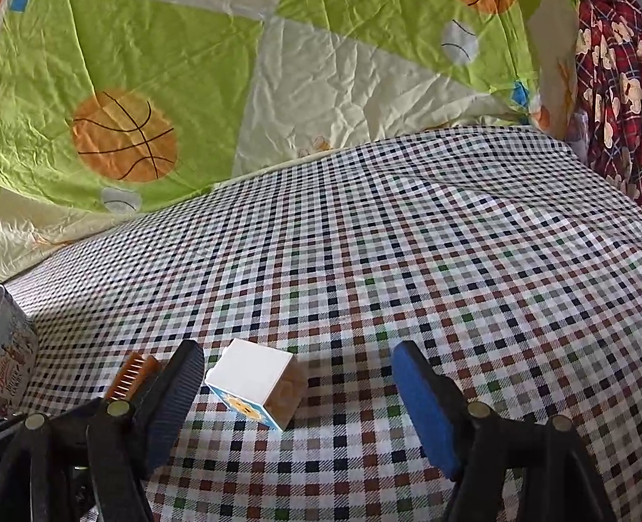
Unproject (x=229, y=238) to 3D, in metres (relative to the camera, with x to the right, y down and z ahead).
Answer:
(-0.094, -0.023, 0.315)

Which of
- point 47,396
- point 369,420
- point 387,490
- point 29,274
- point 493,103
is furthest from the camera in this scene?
point 29,274

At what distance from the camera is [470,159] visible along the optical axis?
326 millimetres

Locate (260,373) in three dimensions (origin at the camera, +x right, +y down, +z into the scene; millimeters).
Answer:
(-28, 53, 140)

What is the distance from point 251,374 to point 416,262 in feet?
0.465

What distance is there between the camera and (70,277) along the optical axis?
0.347m

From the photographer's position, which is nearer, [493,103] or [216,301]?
[216,301]

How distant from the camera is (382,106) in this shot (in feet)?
1.249

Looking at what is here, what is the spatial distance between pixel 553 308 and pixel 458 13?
391 mm

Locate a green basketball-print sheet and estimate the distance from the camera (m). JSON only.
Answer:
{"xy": [140, 88], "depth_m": 0.309}

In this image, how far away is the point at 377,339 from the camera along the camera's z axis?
179 millimetres

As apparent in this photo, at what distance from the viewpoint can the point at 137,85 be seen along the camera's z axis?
30.6 centimetres

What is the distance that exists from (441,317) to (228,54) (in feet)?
1.198

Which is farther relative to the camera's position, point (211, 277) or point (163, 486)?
point (211, 277)

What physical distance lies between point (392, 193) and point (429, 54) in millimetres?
220

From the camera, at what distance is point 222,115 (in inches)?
14.27

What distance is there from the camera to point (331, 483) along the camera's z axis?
0.384 ft

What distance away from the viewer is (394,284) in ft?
0.693
